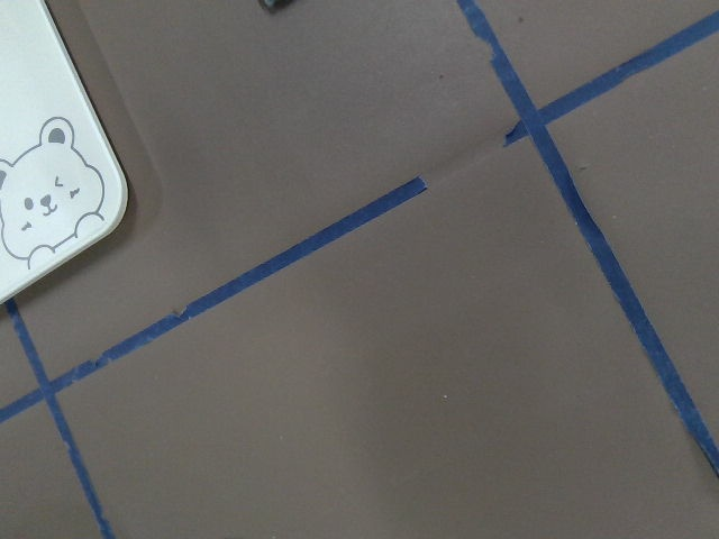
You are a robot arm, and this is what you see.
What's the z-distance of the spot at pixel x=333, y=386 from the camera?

About 0.339 meters

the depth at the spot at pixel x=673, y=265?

About 0.288 meters

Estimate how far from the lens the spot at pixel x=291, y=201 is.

About 0.344 meters

